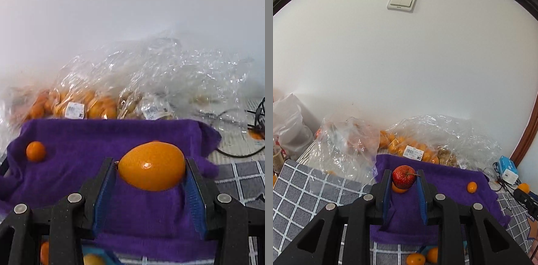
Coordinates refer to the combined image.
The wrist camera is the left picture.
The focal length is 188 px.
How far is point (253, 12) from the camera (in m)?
0.317
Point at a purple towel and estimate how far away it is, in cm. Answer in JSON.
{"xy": [85, 152], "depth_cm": 31.9}
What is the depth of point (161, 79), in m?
0.382
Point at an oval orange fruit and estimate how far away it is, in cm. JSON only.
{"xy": [152, 169], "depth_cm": 10.2}
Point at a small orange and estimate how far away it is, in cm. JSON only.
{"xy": [36, 151], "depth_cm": 29.3}
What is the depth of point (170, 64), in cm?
37.6
